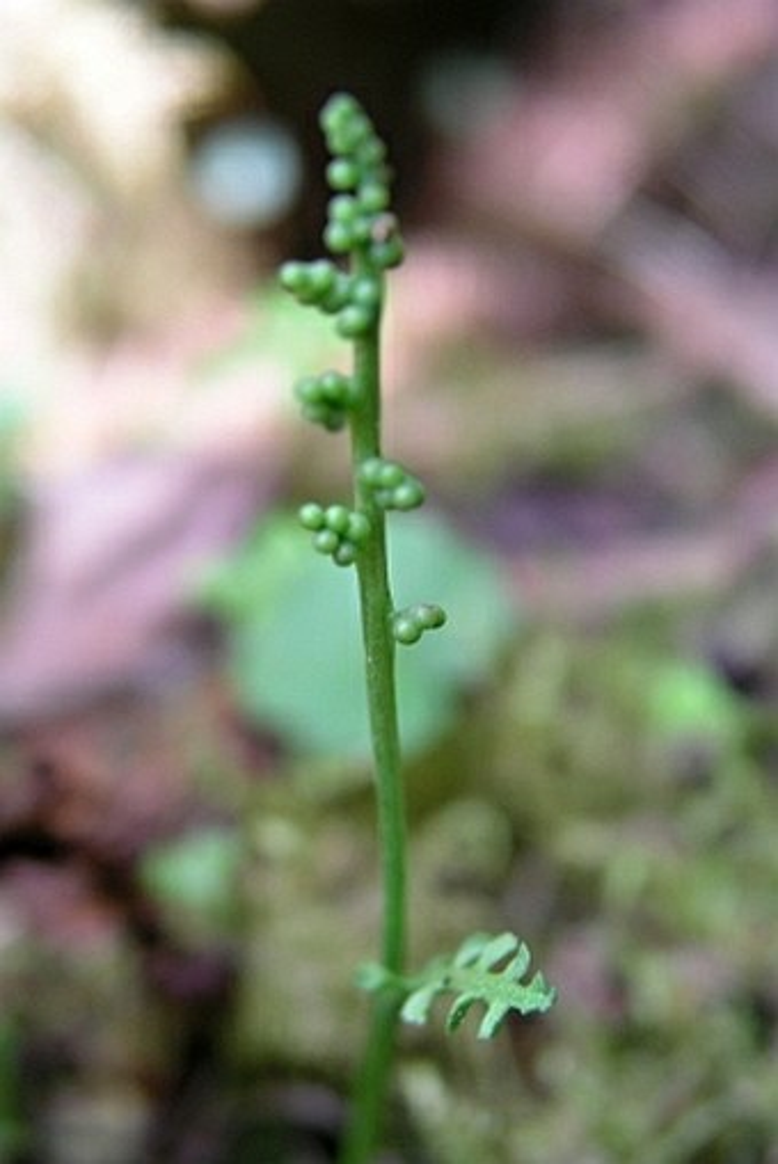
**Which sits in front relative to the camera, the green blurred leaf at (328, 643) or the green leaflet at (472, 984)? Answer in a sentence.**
In the depth comparison of the green blurred leaf at (328, 643) and the green leaflet at (472, 984), the closer one is the green leaflet.

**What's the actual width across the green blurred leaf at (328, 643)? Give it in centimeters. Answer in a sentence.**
The estimated width of the green blurred leaf at (328, 643) is 1.8 cm.

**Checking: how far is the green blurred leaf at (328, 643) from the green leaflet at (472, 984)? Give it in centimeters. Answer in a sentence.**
The vector from the green blurred leaf at (328, 643) to the green leaflet at (472, 984) has a length of 5.6 cm.

